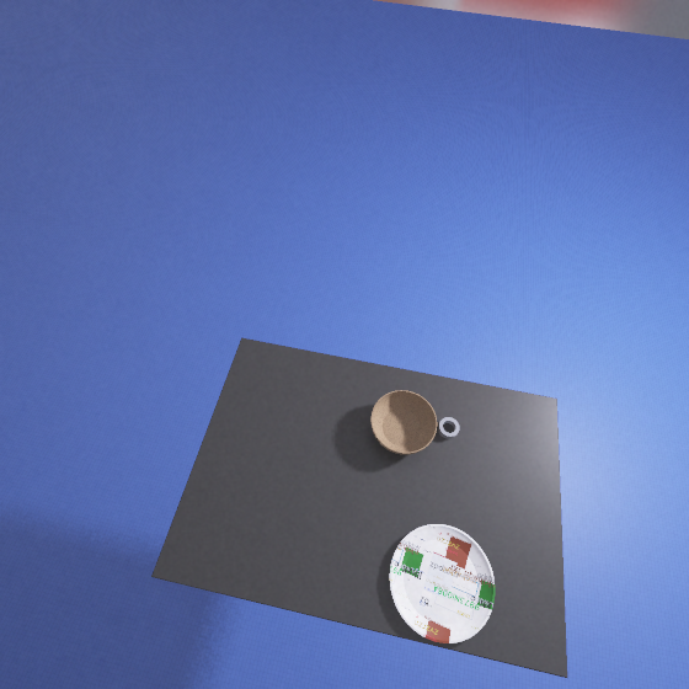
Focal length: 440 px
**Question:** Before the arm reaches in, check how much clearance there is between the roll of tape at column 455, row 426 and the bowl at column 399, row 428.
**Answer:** About 0.8 inches.

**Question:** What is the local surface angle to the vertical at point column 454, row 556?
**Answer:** About 90 degrees.

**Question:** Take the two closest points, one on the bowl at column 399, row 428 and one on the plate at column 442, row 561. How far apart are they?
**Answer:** About 6.2 inches.

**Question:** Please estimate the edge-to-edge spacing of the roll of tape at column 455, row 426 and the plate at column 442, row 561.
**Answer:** About 8.1 inches.

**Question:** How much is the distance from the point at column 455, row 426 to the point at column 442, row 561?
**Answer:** About 12.2 inches.

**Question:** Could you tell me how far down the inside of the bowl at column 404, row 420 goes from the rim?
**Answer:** About 1.9 inches.

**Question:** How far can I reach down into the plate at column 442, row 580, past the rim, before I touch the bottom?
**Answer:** About 0.5 inches.

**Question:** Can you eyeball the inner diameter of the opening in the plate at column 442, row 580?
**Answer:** About 8.5 inches.

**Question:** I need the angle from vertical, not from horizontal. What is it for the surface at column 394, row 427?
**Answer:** About 90 degrees.

